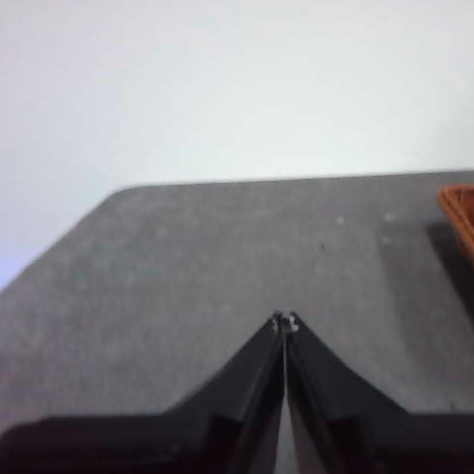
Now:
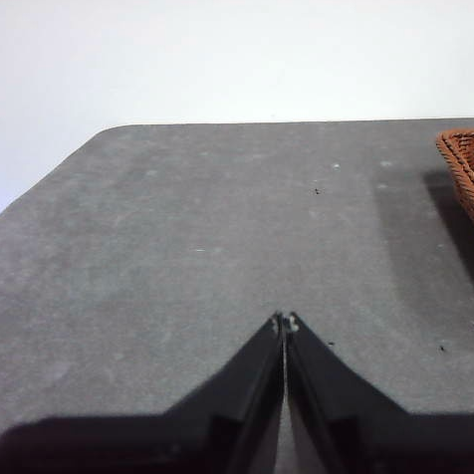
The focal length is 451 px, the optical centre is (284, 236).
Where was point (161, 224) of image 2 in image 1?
[172, 283]
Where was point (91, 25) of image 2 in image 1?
[106, 95]
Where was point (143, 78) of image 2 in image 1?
[155, 142]
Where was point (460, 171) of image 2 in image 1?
[461, 227]
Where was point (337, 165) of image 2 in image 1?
[341, 220]
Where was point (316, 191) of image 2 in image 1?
[322, 246]
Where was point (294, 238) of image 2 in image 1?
[301, 294]
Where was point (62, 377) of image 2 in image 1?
hidden
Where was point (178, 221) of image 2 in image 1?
[188, 280]
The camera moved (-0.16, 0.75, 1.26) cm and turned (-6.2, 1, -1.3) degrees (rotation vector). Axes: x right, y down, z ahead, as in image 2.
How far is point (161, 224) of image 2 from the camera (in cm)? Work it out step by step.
In image 1: (172, 283)
Lens distortion: small
Without the rotation = (172, 283) rotated by (6.2, -1, 1.3) degrees = (164, 231)
Disparity in y = 231 − 224 = 7 px, too small to triangulate
Estimated depth ≈ 45.4 cm
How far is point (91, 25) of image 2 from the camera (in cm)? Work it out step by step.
In image 1: (106, 95)
Lens distortion: small
Without the rotation = (106, 95) rotated by (6.2, -1, 1.3) degrees = (93, 34)
Disparity in y = 34 − 25 = 9 px, too small to triangulate
Estimated depth ≈ 67.8 cm
